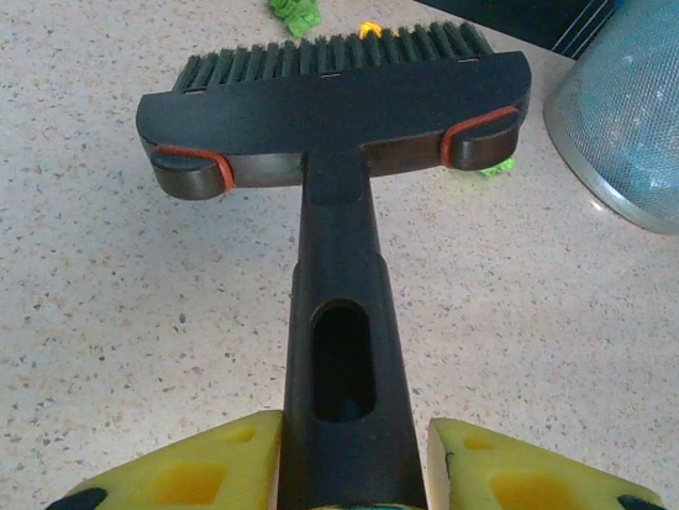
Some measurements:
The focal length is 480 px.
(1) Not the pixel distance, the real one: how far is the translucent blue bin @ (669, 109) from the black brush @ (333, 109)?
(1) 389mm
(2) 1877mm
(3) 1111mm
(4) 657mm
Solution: (1) 389mm
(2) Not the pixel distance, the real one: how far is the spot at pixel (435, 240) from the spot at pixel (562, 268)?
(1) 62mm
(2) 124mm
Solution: (2) 124mm
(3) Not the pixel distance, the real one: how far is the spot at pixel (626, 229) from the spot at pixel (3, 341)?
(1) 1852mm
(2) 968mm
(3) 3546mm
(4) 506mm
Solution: (4) 506mm
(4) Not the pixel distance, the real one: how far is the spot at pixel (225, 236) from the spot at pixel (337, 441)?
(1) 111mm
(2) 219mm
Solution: (2) 219mm
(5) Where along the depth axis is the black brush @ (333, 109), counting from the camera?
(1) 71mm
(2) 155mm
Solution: (2) 155mm
